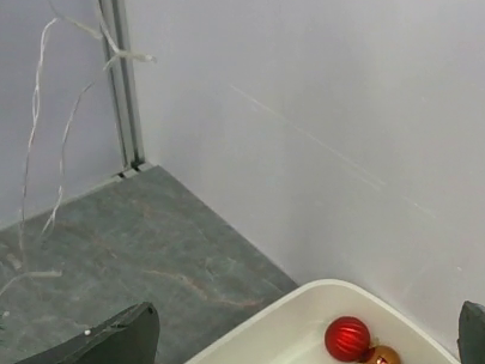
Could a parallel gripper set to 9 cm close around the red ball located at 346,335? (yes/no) Yes.
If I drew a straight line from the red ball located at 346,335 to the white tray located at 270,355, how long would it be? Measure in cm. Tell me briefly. Around 9.8 cm.
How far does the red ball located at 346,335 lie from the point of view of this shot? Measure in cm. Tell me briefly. 63.3 cm or so.
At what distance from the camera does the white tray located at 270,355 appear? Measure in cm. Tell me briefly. Somewhere near 64.4 cm.
